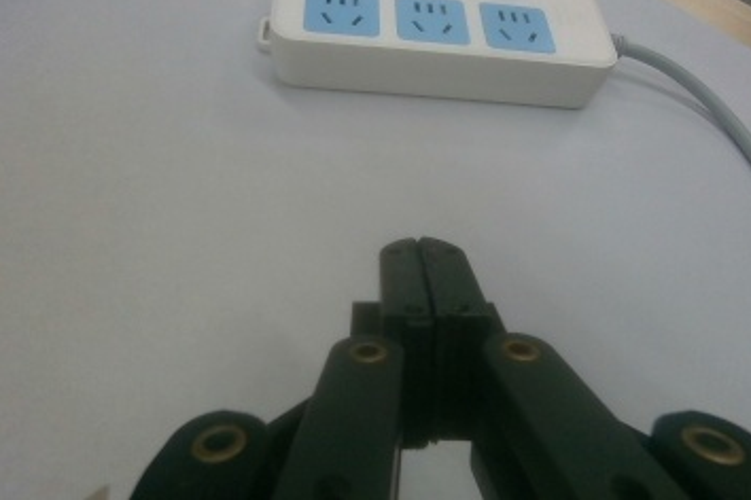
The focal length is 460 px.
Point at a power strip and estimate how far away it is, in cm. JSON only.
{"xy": [510, 47], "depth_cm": 21.6}
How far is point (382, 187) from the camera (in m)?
0.205
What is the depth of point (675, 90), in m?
0.264
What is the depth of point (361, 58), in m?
0.211
